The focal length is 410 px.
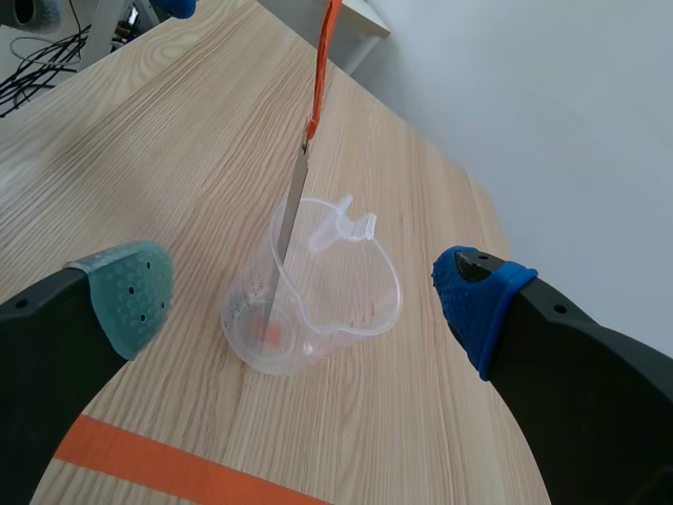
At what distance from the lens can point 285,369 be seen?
256mm

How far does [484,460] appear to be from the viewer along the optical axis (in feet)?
1.14

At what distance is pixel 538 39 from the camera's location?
0.92 m

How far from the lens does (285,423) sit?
25.4cm

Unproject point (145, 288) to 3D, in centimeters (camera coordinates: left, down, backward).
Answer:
(5.1, 1.0, -10.6)

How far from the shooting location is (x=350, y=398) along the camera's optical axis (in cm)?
29.8

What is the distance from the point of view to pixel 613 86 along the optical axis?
84.1 centimetres

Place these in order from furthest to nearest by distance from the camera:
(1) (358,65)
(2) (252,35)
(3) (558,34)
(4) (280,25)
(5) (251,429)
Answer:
(1) (358,65), (3) (558,34), (4) (280,25), (2) (252,35), (5) (251,429)

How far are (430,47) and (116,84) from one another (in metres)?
0.95

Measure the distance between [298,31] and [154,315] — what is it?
1342 mm

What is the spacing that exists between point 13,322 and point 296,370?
20.1cm

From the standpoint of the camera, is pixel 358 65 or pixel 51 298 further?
pixel 358 65

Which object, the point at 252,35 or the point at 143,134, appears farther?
the point at 252,35

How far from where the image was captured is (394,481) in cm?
27.9

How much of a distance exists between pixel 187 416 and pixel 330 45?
1252 millimetres

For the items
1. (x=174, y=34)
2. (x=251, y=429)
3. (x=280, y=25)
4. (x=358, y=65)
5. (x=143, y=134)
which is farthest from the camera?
(x=358, y=65)

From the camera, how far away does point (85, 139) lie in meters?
0.29

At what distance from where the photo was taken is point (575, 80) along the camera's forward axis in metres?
0.88

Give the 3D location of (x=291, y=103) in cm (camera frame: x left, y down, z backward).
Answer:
(6.4, -18.5, -51.7)

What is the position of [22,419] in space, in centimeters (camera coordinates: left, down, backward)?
(5.8, 3.0, -7.3)

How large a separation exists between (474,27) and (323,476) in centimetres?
108.4

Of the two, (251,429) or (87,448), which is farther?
(251,429)

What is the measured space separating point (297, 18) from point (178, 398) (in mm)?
1277
